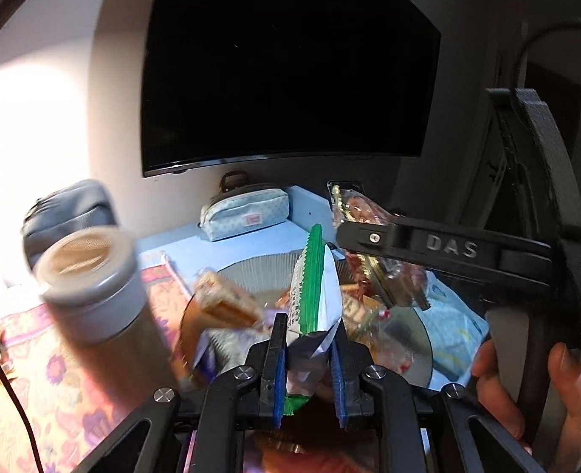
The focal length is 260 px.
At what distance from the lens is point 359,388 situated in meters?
0.071

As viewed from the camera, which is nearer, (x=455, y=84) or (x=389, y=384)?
(x=389, y=384)

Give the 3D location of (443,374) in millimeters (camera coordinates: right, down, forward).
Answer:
(209, 187, 276)

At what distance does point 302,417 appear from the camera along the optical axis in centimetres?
21.7

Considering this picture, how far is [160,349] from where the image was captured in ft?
0.494

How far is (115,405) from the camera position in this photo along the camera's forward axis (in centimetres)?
13.1

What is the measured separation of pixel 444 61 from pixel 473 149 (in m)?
0.976

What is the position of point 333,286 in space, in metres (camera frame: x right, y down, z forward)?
(0.017, 0.020, 0.104)

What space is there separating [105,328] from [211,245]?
402 mm

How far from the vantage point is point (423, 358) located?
23.0cm

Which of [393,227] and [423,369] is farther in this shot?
[423,369]

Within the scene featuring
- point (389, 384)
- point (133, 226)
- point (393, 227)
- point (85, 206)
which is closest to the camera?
point (389, 384)

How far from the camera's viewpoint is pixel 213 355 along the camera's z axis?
0.650ft

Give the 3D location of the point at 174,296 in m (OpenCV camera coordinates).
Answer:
(-0.172, 0.085, 0.352)

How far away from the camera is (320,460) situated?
179mm

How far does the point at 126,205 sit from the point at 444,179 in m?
1.704

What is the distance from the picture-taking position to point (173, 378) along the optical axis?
0.546 feet

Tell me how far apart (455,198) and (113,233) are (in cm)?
219.4

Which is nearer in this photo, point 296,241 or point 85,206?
point 85,206

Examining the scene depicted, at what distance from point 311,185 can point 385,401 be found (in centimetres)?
71.2

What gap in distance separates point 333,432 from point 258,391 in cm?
20.6

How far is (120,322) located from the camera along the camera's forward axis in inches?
4.23

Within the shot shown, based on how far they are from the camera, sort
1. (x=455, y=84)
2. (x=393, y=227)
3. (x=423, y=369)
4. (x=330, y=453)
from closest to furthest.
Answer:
(x=393, y=227) < (x=330, y=453) < (x=423, y=369) < (x=455, y=84)
